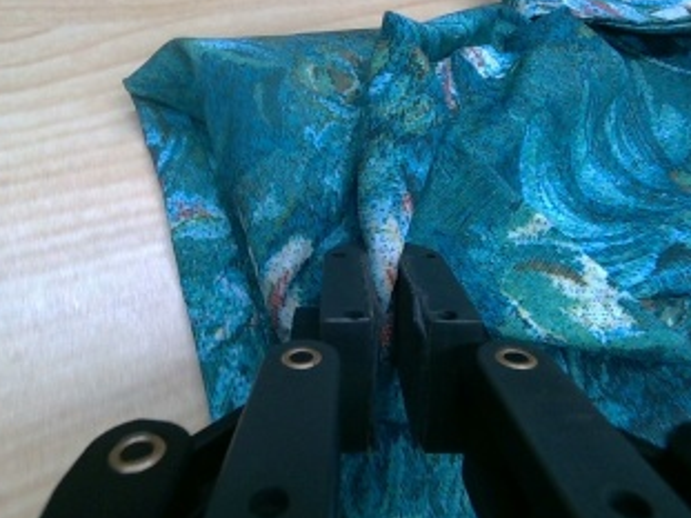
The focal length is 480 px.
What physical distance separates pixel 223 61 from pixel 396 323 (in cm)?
7.2

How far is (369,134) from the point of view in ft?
0.374

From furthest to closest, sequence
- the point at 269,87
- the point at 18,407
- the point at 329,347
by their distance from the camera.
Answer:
the point at 269,87, the point at 18,407, the point at 329,347

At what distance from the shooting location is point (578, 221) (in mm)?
122

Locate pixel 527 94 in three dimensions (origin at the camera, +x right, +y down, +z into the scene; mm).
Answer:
(52, -47, 139)

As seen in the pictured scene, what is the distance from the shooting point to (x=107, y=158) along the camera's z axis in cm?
12.1

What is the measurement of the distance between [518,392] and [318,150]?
6.7 cm

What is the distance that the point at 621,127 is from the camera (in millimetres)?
148

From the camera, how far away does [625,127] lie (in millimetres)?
148

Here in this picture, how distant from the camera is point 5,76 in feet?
0.411

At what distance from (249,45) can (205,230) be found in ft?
0.178

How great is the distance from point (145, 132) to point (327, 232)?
5.1 centimetres

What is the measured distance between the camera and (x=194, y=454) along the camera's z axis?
0.199 ft

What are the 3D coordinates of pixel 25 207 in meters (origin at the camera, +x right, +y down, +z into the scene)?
(-0.075, -0.012, 0.111)

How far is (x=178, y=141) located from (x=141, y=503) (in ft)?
0.263

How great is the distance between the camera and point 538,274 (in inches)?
4.09

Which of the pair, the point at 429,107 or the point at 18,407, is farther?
the point at 429,107

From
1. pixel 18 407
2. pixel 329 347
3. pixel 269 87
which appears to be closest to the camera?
pixel 329 347

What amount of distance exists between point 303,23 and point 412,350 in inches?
4.80

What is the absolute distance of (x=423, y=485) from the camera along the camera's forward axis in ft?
0.281

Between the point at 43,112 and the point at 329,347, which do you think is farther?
the point at 43,112

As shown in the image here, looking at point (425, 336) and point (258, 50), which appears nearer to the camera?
point (425, 336)

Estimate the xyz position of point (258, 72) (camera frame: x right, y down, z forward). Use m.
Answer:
(-0.021, -0.044, 0.114)
